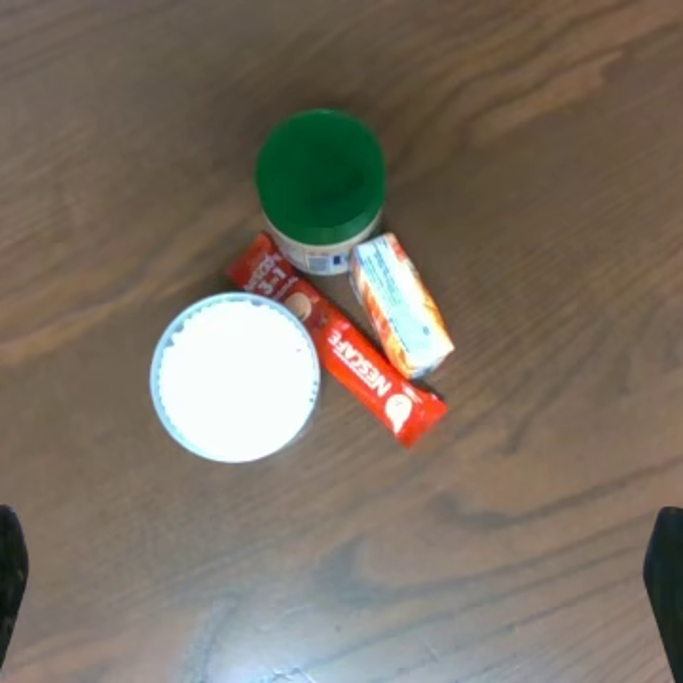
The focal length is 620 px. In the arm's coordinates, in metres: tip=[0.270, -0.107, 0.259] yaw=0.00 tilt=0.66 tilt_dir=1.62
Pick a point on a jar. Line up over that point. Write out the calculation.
Jar: at (319, 175)
Going straight down, the gripper lands at: (349, 503)
Gap right in the picture ≈ -0.013 m
Gap up in the picture ≈ 0.161 m
Picture right, in the arm's axes = (cos(yaw), sin(yaw)) = (cos(0.00), sin(0.00)) = (1.000, 0.000)
Picture up, in the arm's axes = (-sin(yaw), cos(yaw)) = (0.000, 1.000)
Move = gap right × picture right + gap up × picture up = -0.013 × (1.000, 0.000) + 0.161 × (0.000, 1.000) = (-0.013, 0.161) m
Target = tip + move = (0.270, -0.107) + (-0.013, 0.161) = (0.257, 0.054) m
Length of the move = √((-0.013)² + 0.161²) = 0.162 m
Lined up already (within 0.02 m)? 0.162 ≥ 0.02, so no
